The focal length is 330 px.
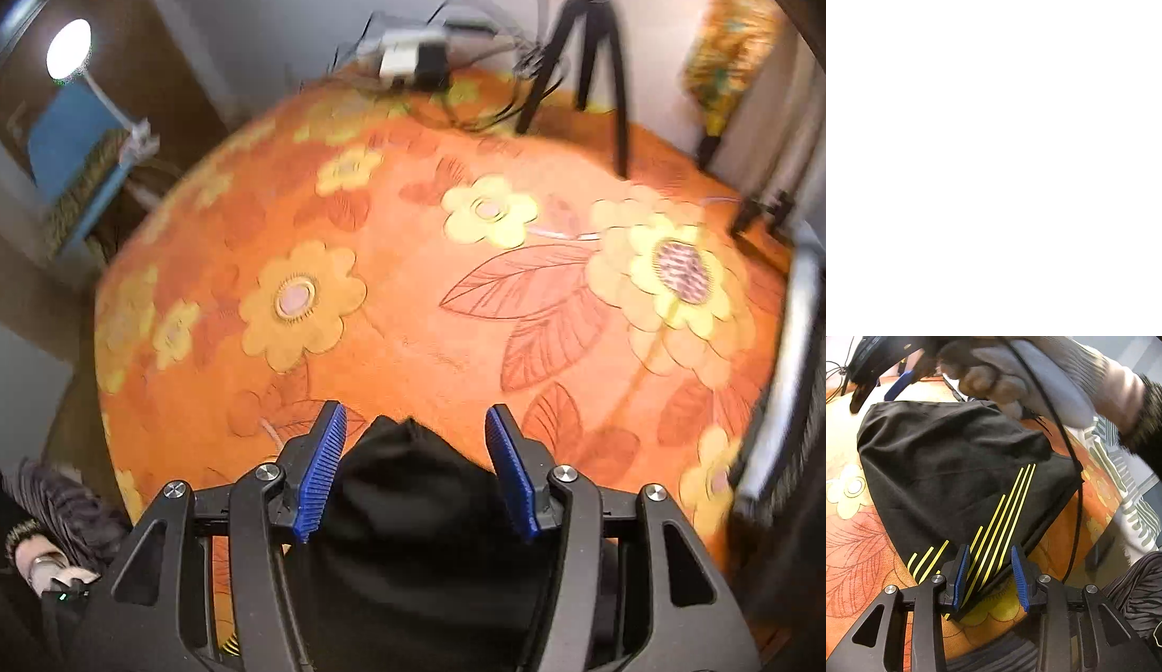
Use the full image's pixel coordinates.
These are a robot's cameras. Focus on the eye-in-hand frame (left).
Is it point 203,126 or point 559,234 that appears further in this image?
point 203,126

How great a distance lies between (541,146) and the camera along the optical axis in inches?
9.98

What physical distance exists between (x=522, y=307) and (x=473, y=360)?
4.7cm

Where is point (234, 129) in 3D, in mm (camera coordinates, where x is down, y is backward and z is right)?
(-1057, -1240, -918)

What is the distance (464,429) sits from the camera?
0.177 metres

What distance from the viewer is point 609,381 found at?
169 millimetres

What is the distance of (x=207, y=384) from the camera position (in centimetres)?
22.4

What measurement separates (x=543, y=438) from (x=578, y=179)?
21.3 cm

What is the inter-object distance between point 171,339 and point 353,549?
262 mm

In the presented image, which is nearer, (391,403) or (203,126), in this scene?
(391,403)

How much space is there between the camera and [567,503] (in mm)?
65

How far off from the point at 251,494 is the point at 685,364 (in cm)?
23.8

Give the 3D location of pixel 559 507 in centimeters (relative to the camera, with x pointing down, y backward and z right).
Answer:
(4.3, -6.8, 3.6)

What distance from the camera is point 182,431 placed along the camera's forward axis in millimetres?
212

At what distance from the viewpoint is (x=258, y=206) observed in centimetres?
30.2

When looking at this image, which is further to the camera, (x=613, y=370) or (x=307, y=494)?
(x=613, y=370)

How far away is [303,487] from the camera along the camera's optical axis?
0.073 meters
